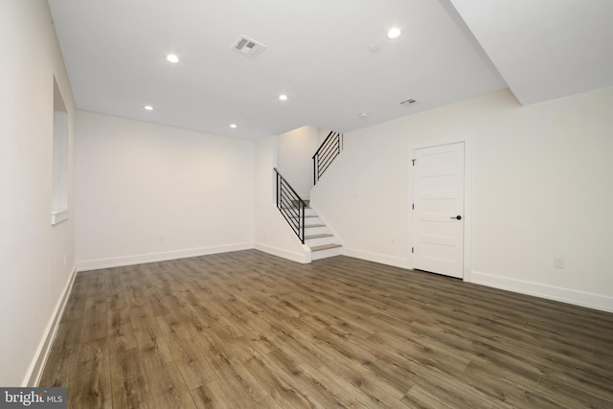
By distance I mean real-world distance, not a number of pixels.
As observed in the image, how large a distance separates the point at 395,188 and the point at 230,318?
12.0ft

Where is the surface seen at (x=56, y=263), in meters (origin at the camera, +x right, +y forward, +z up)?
(-2.67, 2.62, -0.63)

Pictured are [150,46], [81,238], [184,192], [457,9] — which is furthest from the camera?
[184,192]

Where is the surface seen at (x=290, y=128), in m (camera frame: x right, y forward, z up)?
(-0.34, 5.33, 1.65)

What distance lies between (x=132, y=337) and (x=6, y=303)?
4.05ft

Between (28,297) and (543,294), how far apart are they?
5.20m

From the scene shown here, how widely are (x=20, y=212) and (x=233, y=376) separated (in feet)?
5.54

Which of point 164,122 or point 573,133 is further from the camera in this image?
point 164,122

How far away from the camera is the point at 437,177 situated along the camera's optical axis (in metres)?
4.17

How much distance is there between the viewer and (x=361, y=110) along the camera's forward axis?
4207mm

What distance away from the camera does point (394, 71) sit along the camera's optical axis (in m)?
2.90

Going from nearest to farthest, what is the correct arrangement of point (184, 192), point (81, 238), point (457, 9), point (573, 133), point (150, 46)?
1. point (457, 9)
2. point (150, 46)
3. point (573, 133)
4. point (81, 238)
5. point (184, 192)

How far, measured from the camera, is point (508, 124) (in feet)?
11.4

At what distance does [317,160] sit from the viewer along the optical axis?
7.77 metres

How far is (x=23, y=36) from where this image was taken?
1474 millimetres

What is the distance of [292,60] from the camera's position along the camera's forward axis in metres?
2.69

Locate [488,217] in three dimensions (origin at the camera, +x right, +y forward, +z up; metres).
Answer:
(2.70, 3.62, -0.20)

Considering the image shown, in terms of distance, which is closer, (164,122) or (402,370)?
(402,370)

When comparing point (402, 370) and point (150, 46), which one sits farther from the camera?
point (150, 46)

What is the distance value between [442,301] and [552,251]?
158 centimetres

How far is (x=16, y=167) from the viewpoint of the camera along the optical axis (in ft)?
4.51

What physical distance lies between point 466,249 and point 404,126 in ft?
7.80

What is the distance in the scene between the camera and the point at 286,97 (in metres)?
3.64
